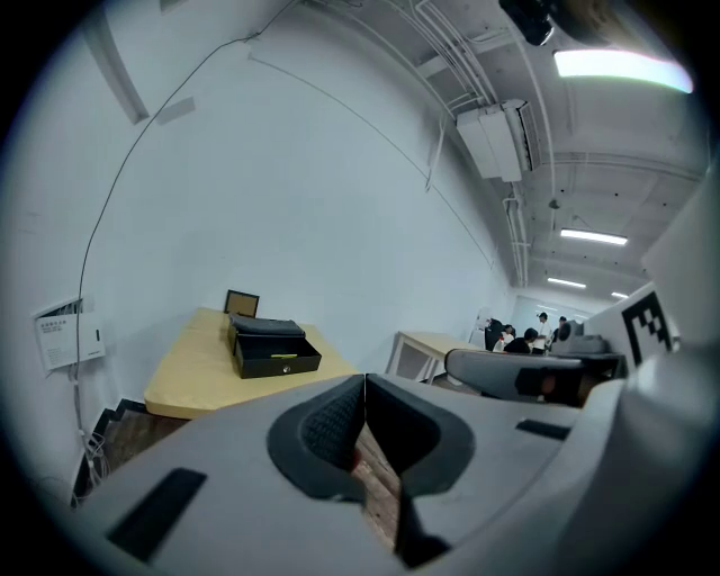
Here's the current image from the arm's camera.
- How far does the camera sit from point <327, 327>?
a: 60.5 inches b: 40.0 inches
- b
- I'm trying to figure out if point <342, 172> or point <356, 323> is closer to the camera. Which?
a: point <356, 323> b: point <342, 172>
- b
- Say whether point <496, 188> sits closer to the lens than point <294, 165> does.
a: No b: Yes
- a
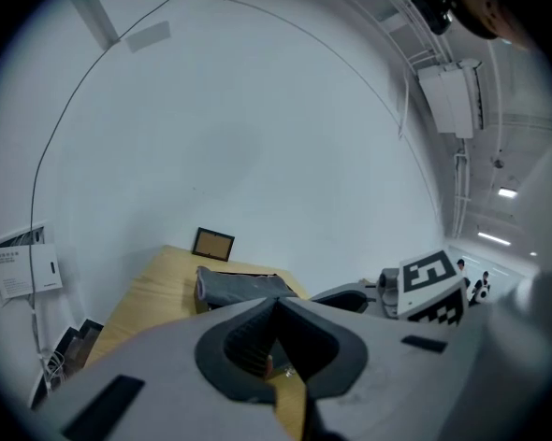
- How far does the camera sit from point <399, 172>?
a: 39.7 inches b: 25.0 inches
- a
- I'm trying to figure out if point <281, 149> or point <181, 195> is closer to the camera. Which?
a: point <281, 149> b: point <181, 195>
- b
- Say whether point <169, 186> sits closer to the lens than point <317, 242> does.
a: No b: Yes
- b
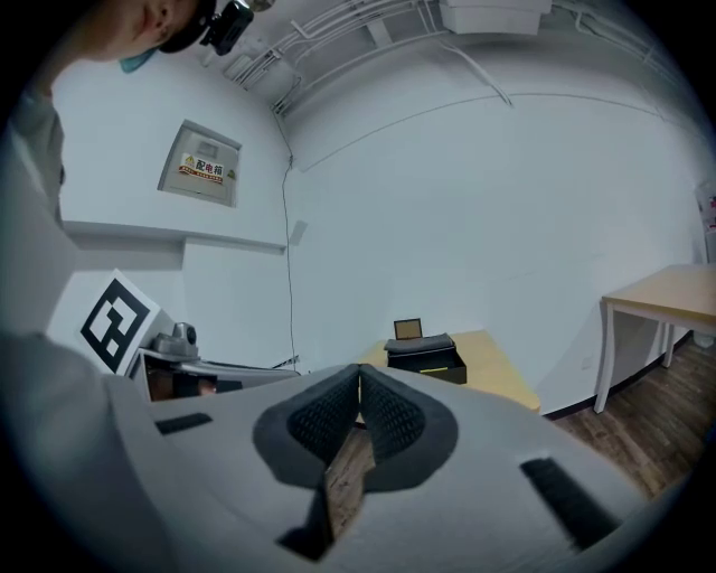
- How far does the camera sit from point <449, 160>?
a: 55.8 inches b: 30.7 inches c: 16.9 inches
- b
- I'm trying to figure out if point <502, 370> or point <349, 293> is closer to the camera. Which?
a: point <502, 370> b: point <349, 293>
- a
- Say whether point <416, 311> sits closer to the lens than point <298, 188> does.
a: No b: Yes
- b
